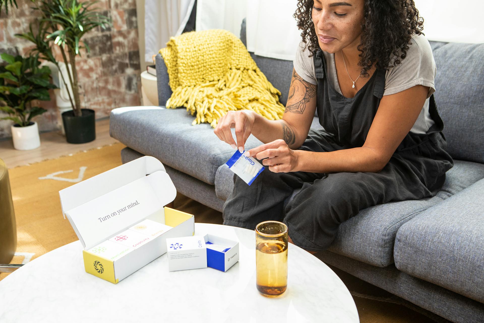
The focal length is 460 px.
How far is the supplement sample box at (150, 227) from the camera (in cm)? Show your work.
Endpoints: (129, 229), (171, 227)
Physical span ≈ 9.6 cm
Apparent span = sqrt((171 - 129)^2 + (229 - 227)^2) = 42 px
Depth = focal length * physical span / apparent span = 460 * 9.6 / 42 = 105.1 cm
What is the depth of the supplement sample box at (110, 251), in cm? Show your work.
Endpoints: (87, 251), (131, 249)
Physical span ≈ 9.1 cm
Apparent span = sqrt((131 - 87)^2 + (251 - 249)^2) = 44 px
Depth = focal length * physical span / apparent span = 460 * 9.1 / 44 = 95.1 cm
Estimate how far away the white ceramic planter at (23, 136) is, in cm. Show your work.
Endpoints: (12, 138), (39, 135)
Physical span ≈ 17.2 cm
Apparent span = sqrt((39 - 12)^2 + (138 - 135)^2) = 27 px
Depth = focal length * physical span / apparent span = 460 * 17.2 / 27 = 293.0 cm
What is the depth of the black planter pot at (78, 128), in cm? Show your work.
Endpoints: (82, 108), (82, 143)
Physical span ≈ 22.9 cm
Apparent span = 143 - 108 = 35 px
Depth = focal length * physical span / apparent span = 460 * 22.9 / 35 = 301.0 cm
